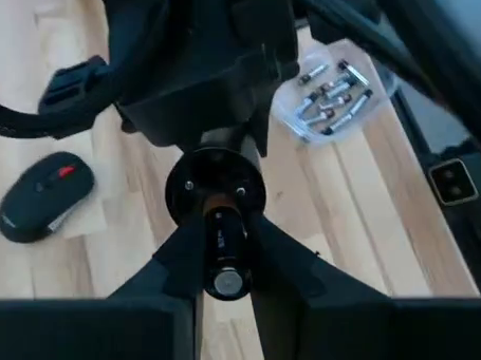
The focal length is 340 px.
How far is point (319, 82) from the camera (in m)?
0.444
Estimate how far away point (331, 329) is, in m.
0.051
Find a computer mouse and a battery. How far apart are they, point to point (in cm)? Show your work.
Computer mouse: pixel (45, 195), depth ≈ 34.7 cm
Battery: pixel (225, 257), depth ≈ 8.7 cm
Difference across the image ≈ 15.9 cm
Depth difference = 34.7 - 8.7 = 26.0 cm
Straight-line distance = √(difference across the image² + depth difference²) = √(15.9² + 26.0²) = 30.5 cm
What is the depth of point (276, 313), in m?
0.074
